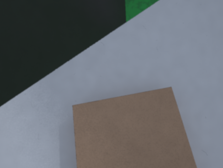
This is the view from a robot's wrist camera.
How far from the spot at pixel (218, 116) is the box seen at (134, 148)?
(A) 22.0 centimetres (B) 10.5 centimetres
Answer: B
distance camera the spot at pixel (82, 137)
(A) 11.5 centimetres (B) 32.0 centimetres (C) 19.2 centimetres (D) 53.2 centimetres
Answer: C
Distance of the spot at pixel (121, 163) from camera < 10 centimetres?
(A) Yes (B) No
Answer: B
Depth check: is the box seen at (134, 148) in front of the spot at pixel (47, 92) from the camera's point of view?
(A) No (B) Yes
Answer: B
